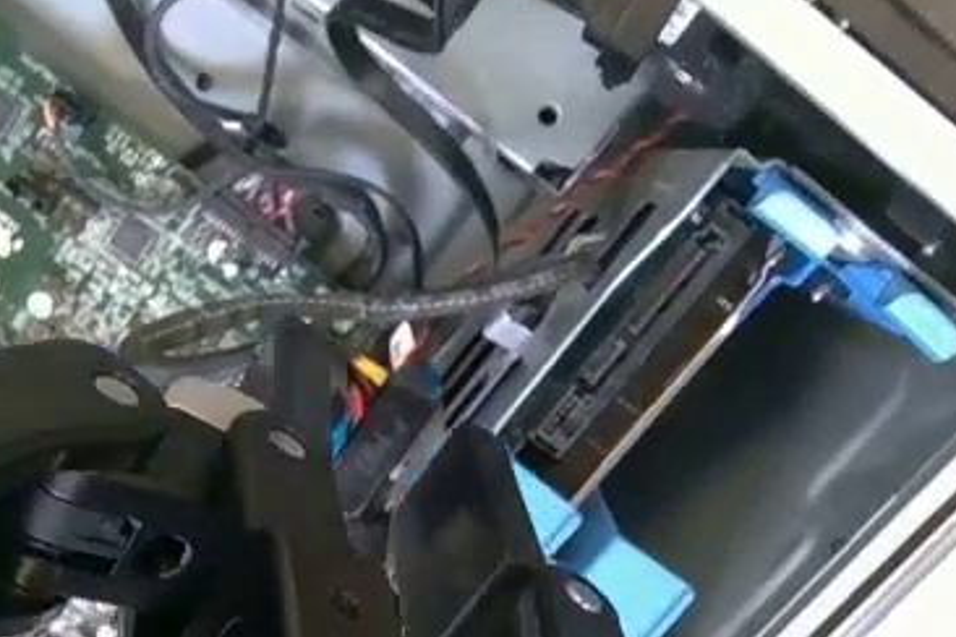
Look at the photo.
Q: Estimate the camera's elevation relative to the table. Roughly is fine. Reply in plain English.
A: The lens's height over the table is 352 mm.
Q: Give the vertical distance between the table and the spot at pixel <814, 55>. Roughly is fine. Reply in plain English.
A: The spot at pixel <814, 55> is 160 mm above the table.
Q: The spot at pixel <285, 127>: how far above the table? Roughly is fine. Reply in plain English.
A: Measured up from the table, the spot at pixel <285, 127> is at 0 mm.
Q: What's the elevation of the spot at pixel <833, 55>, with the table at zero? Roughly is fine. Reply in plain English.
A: Measured up from the table, the spot at pixel <833, 55> is at 161 mm.
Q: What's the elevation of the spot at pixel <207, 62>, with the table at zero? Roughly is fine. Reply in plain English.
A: The spot at pixel <207, 62> is 0 mm above the table.
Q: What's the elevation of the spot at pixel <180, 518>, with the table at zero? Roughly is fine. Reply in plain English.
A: Relative to the table, the height of the spot at pixel <180, 518> is 256 mm.
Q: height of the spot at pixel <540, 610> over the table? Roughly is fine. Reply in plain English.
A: Relative to the table, the height of the spot at pixel <540, 610> is 245 mm.
